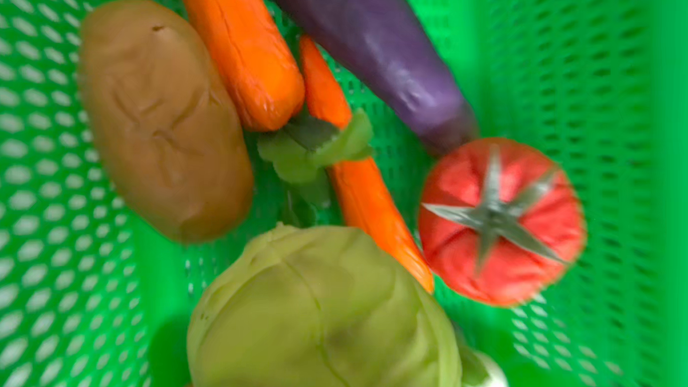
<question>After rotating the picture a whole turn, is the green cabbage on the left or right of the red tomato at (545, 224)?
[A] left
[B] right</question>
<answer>A</answer>
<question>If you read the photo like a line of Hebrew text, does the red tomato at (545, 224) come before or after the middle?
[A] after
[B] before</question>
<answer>B</answer>
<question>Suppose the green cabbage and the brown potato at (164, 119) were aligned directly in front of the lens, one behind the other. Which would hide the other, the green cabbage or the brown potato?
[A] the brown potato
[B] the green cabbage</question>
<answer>B</answer>
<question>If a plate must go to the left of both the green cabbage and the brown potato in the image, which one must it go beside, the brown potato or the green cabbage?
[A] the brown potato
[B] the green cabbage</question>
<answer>A</answer>
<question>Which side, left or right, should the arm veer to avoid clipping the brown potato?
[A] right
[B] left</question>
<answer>A</answer>
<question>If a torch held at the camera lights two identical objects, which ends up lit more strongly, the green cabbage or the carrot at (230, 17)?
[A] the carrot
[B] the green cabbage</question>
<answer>B</answer>
